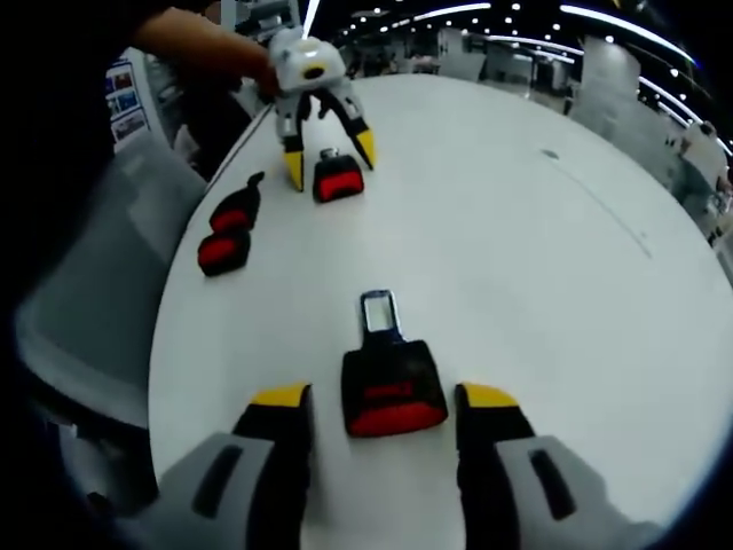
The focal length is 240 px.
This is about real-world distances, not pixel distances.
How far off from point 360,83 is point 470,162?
114.3 cm

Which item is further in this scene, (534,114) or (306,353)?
(534,114)

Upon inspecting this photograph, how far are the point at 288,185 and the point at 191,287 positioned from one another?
0.17 meters

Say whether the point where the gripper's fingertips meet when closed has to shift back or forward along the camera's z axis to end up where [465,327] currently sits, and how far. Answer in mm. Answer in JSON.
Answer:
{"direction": "forward", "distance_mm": 20}

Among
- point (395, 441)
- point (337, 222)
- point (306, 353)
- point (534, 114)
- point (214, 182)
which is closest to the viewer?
point (395, 441)

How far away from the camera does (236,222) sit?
0.21 metres

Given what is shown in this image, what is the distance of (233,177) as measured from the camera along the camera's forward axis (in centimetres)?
34.8

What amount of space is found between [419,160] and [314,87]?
16.5 cm

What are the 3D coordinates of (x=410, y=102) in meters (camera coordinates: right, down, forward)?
(0.099, -0.497, 0.533)

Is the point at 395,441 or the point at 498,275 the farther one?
the point at 498,275

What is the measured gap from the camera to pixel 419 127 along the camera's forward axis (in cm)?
38.0

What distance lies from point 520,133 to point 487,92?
57.0 centimetres

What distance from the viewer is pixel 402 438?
0.11 meters

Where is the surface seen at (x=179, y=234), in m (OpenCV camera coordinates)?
(-0.299, -0.073, 0.276)

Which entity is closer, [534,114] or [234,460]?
[234,460]

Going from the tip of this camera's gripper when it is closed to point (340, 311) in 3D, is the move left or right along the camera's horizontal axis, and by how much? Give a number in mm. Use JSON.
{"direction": "left", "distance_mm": 27}

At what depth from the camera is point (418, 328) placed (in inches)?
5.86

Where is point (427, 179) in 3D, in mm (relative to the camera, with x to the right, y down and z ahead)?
(60, -117, 255)

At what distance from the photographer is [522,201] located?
0.725 ft

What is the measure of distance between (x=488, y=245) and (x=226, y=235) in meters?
0.23

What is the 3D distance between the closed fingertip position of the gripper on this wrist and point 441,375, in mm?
35

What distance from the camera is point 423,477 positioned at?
94 mm

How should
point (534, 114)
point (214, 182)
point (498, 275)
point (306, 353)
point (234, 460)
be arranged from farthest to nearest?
point (534, 114), point (214, 182), point (498, 275), point (306, 353), point (234, 460)

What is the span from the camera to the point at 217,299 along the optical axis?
18.1cm

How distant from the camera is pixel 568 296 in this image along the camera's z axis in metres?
0.15

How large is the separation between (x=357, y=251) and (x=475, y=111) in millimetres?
550

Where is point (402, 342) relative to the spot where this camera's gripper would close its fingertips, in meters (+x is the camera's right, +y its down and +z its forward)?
(0.011, -0.030, 0.001)
